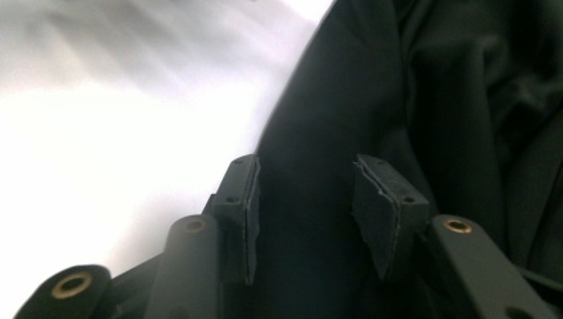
What's nearer the camera in this picture, the surface at <331, 206> or the surface at <359, 144>?
surface at <331, 206>
how far is it the surface at <359, 144> to the surface at <222, 87>
In millimetres, please.
81
Camera distance of the surface at <174, 133>, in millimetres?
142
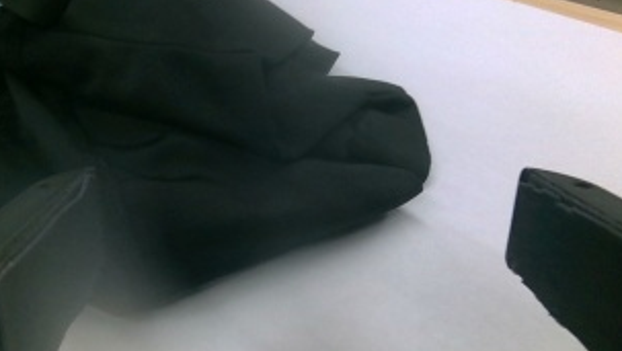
how far is it the surface at <107, 89> to the surface at <152, 91>
In millimetres, please.
18
Camera distance of the surface at <241, 220>, in millimetres?
159
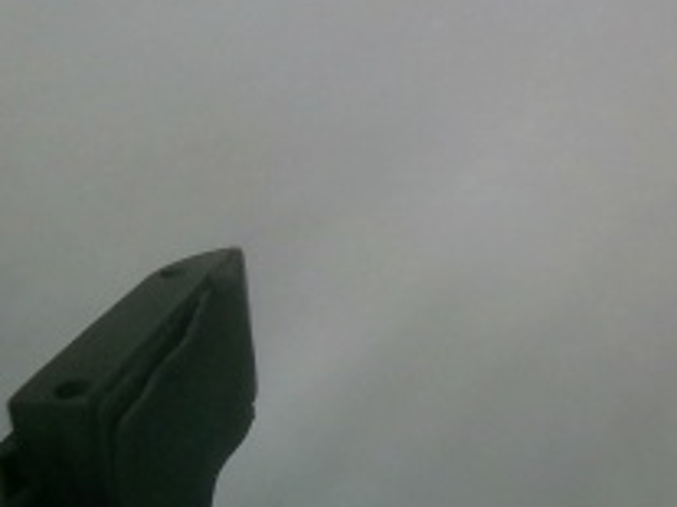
how far is it the surface at <60, 80> to the surface at <364, 472>
In millimetres, please.
127
Camera distance of the surface at <60, 80>, in millimetres?
195
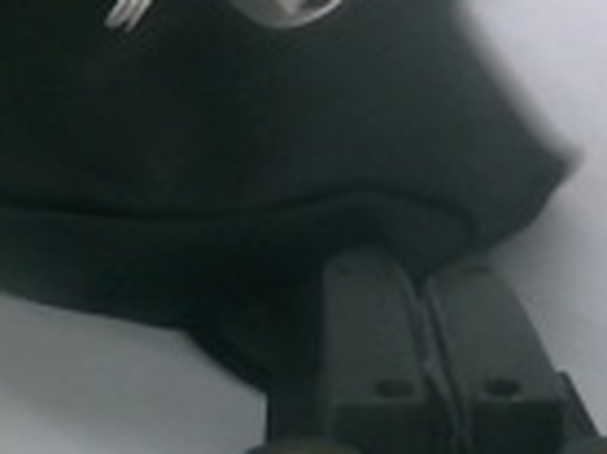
how far is it the surface at <329, 6> to the surface at <150, 355>
In millimetres, please.
66
Camera distance of the surface at <486, 381>, in millimetres?
81
